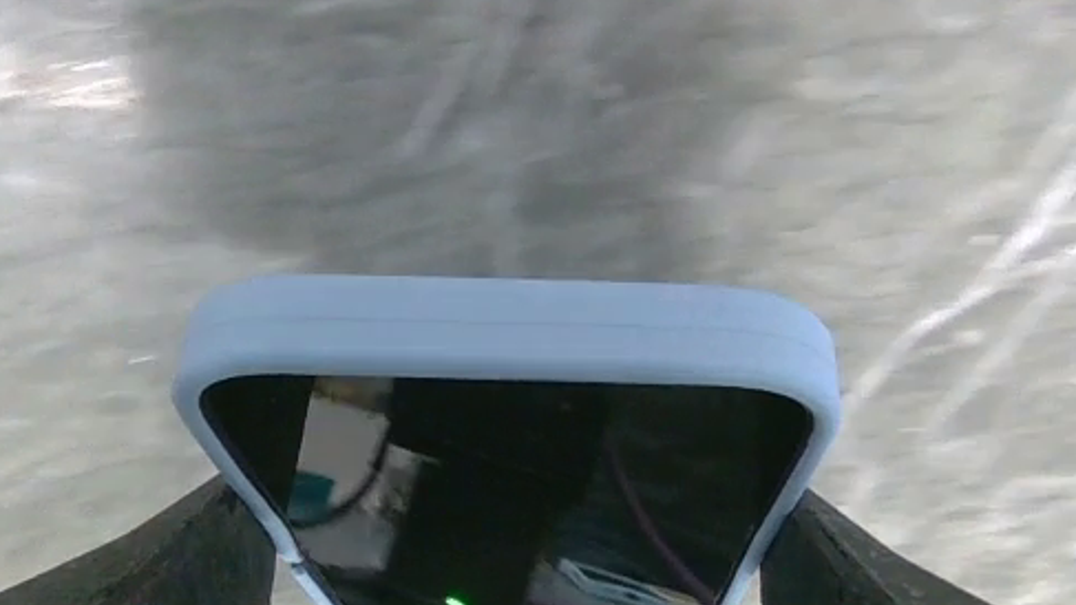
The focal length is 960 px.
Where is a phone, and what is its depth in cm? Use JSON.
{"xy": [518, 575], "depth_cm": 14.6}
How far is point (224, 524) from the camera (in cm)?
11.9
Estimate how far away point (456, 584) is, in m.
0.151
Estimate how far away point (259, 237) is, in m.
0.177
